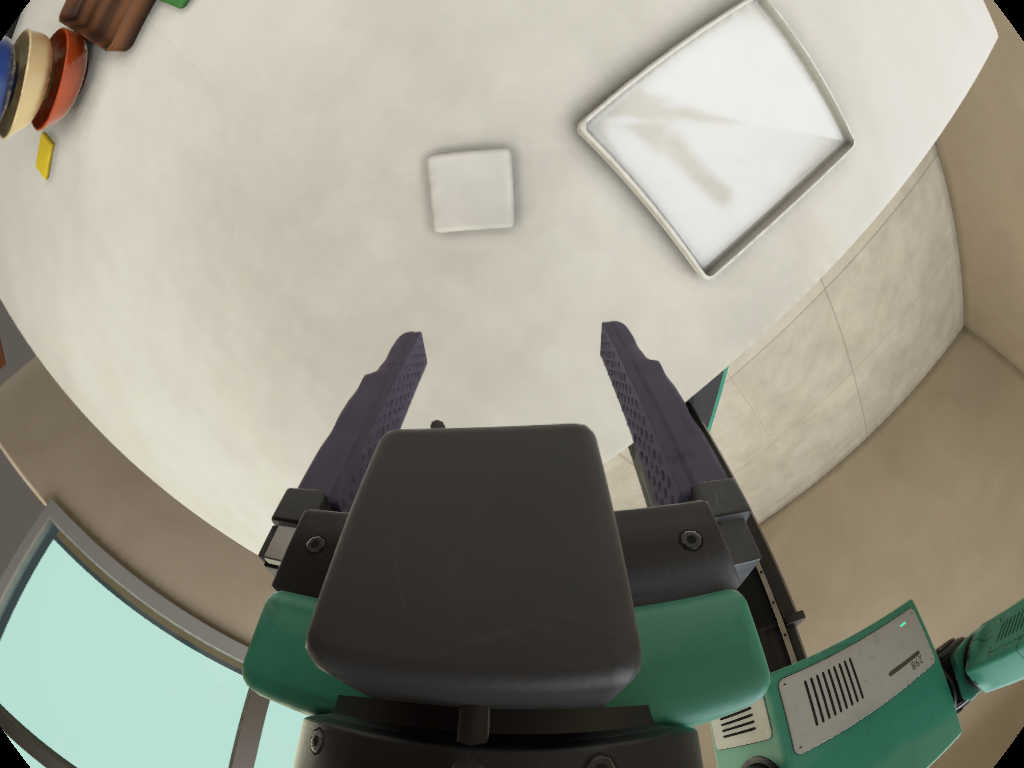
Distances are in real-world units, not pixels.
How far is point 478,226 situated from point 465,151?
0.153ft

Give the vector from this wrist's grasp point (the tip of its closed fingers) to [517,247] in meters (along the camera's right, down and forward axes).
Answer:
(0.003, -0.066, 0.054)

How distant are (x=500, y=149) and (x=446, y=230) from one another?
0.193 ft

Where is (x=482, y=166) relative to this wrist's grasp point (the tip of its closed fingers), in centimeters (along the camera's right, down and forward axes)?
(-1.7, -10.5, 2.0)

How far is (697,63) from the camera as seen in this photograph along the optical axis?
0.476ft

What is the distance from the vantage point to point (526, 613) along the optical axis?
28 millimetres

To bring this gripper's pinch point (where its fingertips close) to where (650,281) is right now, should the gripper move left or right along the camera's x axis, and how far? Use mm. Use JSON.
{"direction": "right", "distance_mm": 93}

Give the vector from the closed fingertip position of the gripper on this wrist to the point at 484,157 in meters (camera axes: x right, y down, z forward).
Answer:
(-0.016, -0.110, 0.017)

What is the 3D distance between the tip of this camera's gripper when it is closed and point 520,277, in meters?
0.082

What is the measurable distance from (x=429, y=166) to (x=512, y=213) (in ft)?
0.188

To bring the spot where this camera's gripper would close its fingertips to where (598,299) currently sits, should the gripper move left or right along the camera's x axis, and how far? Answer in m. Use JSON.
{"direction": "right", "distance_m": 0.058}

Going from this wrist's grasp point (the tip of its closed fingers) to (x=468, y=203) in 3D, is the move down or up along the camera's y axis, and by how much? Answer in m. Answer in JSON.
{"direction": "up", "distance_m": 0.087}

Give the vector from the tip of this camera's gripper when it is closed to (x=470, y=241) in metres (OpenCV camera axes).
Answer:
(-0.026, -0.070, 0.052)

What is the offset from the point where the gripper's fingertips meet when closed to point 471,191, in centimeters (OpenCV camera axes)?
(-2.4, -9.3, 2.8)

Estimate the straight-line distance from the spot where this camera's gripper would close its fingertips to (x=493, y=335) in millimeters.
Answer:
90

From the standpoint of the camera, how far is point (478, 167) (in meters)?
0.187

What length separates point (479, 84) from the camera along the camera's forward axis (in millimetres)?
165

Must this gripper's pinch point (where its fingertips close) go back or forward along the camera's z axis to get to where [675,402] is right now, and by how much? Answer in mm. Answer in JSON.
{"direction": "back", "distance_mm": 62}

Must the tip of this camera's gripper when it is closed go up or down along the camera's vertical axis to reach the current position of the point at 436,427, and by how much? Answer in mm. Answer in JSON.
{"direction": "down", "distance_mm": 26}

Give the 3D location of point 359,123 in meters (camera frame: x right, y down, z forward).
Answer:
(-0.093, -0.160, 0.175)
